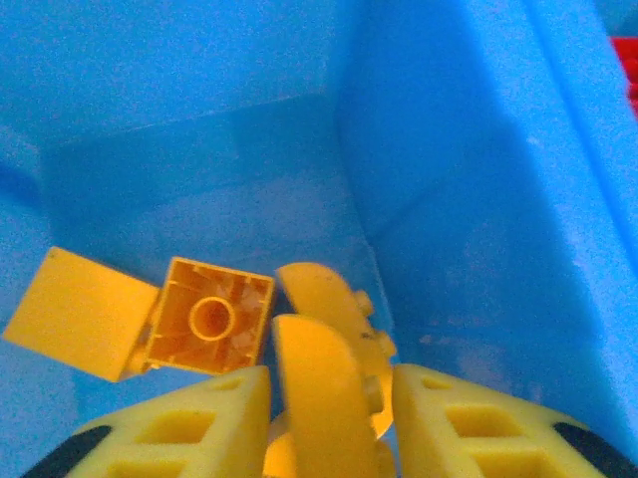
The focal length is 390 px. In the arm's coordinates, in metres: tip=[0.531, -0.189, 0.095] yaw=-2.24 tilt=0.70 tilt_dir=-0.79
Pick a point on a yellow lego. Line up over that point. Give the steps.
Yellow lego: pixel (85, 314)
Going straight down, the gripper lands at: (312, 366)
Gap right in the image ≈ -0.075 m
Gap up in the image ≈ 0.019 m
Image right, in the arm's axes = (cos(yaw), sin(yaw)) = (cos(-2.24), sin(-2.24)) = (-0.620, -0.784)
Image up, in the arm's axes = (-sin(yaw), cos(yaw)) = (0.784, -0.620)
Move = gap right * image right + gap up * image up = -0.075 * (-0.620, -0.784) + 0.019 * (0.784, -0.620) = (0.061, 0.047) m
Goal = tip + move = (0.531, -0.189) + (0.061, 0.047) = (0.592, -0.142) m
Length of the move = sqrt(0.061^2 + 0.047^2) = 0.077 m
Lined up to begin with (within 0.02 m)? 0.077 >= 0.02, so no
